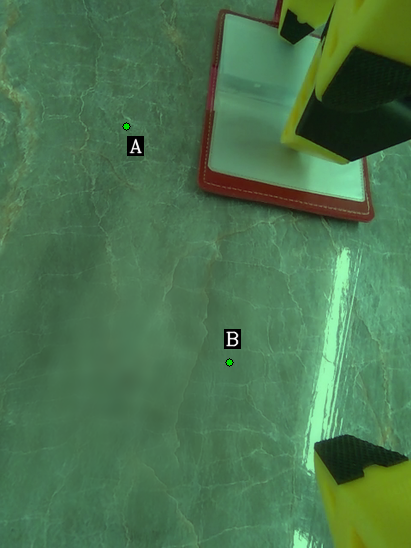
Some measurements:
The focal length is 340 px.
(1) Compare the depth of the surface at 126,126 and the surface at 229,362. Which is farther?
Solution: the surface at 126,126
